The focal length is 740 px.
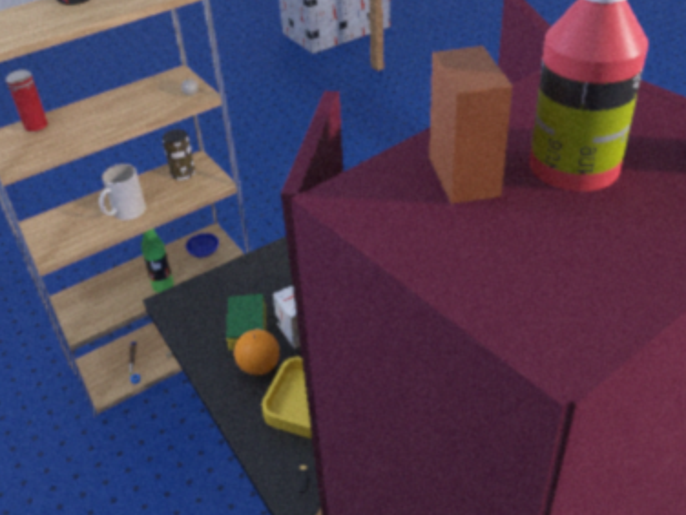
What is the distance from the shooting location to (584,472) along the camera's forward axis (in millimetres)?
492

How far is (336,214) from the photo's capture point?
0.543 m

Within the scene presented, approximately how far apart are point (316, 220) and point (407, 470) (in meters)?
0.227

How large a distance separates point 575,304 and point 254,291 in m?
0.905

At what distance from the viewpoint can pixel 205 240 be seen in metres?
2.126

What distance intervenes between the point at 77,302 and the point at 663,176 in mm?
1720

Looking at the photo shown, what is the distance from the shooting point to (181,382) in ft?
6.959

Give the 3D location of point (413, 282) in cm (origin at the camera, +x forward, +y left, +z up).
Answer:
(48.8, -4.5, -1.6)

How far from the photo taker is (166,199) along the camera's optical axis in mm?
1866

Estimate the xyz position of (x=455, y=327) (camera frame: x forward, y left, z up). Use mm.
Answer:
(462, -68, -42)

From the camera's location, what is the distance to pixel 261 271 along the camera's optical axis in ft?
4.456

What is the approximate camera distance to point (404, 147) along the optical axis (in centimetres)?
60.4

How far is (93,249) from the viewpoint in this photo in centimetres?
174.6

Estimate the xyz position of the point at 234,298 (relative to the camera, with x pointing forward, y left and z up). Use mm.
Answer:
(1263, 185, -69)

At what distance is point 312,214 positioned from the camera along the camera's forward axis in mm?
544
